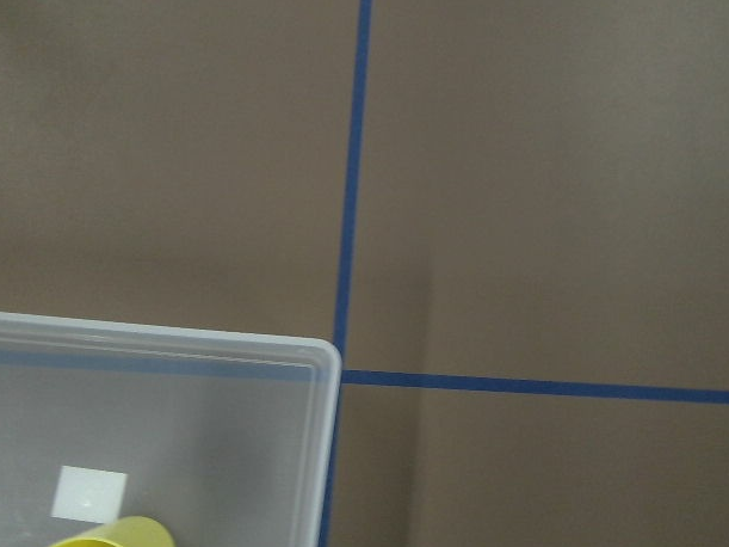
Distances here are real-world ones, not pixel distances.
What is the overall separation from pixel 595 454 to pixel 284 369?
23.9 centimetres

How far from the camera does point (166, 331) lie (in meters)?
0.317

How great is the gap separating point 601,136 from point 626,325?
15.3 centimetres

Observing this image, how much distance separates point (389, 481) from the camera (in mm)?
398

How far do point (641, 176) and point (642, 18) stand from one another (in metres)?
0.139

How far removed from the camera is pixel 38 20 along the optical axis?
43.4 centimetres

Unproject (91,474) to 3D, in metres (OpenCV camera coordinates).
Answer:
(-0.190, 0.140, 0.387)

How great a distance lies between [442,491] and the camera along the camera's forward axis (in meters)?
0.399

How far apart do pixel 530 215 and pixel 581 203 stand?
43 mm

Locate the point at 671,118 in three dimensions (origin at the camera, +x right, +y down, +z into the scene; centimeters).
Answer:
(25.2, -12.7, 45.3)

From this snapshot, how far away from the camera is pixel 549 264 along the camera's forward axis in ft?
1.407

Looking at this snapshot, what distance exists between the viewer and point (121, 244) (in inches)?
16.19

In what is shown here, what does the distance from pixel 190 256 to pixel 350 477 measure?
0.199 m

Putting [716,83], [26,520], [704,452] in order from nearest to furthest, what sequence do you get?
[26,520] < [704,452] < [716,83]

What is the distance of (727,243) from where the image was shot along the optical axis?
440 millimetres

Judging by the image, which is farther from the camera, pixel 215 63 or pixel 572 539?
pixel 215 63

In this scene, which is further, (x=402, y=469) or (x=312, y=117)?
(x=312, y=117)

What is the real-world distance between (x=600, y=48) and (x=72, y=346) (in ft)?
1.554

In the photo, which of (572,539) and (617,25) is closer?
(572,539)

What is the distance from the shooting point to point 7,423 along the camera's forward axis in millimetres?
388

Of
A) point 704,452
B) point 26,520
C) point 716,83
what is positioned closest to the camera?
point 26,520

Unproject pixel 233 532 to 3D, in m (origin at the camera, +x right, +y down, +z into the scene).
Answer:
(-0.091, 0.180, 0.387)

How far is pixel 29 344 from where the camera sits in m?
0.397
